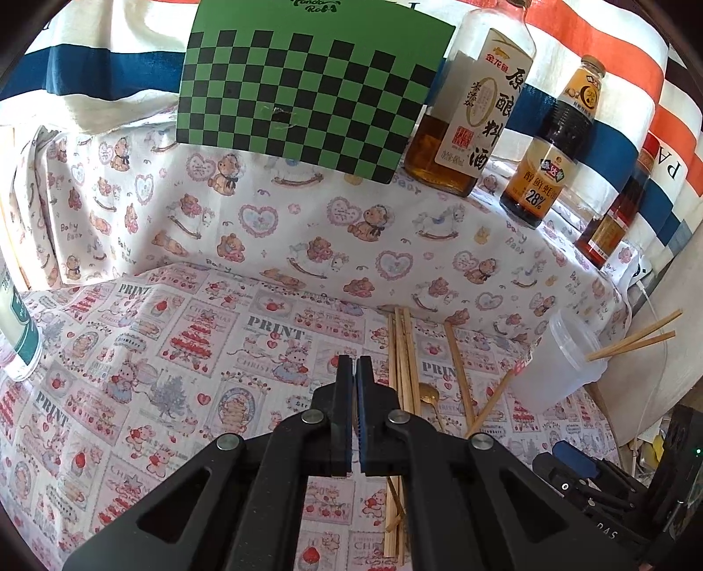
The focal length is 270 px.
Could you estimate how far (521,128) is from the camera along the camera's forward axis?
0.219 metres

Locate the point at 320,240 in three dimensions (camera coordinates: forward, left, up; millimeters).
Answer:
(235, 26, 46)

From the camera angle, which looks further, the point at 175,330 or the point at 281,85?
the point at 175,330

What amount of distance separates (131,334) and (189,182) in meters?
0.145

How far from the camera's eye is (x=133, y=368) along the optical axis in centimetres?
16.0

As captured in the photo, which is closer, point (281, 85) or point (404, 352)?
point (281, 85)

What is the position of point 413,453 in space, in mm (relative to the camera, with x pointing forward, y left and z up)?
(63, -17, -44)

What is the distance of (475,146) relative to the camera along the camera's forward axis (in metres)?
0.190

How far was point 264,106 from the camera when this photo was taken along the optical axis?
14.2 centimetres

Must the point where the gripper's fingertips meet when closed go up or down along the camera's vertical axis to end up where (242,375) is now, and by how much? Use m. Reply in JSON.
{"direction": "down", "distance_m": 0.031}

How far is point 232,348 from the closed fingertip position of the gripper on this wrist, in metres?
0.129

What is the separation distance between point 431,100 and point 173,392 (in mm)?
318

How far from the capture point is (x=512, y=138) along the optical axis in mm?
231

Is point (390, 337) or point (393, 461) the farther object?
point (390, 337)

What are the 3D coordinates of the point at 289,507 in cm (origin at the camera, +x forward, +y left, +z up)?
(4.5, 1.3, -4.7)

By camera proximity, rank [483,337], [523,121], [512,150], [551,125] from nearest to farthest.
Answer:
1. [551,125]
2. [523,121]
3. [512,150]
4. [483,337]

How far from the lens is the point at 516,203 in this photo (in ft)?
0.831

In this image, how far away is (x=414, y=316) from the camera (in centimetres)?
30.3

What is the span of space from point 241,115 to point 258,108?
0.045ft

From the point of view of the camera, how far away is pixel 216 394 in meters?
0.177

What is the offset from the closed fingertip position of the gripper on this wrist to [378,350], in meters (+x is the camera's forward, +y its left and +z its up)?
(0.129, -0.028, -0.021)

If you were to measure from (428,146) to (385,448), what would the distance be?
8.68 inches

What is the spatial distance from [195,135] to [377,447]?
0.222 metres

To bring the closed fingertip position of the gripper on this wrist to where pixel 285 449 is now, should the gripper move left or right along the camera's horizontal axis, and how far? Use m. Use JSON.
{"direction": "left", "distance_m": 0.017}

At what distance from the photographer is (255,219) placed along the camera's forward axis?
220 millimetres

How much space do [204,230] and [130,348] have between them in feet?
0.428

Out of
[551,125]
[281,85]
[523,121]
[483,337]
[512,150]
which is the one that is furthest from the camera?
[483,337]
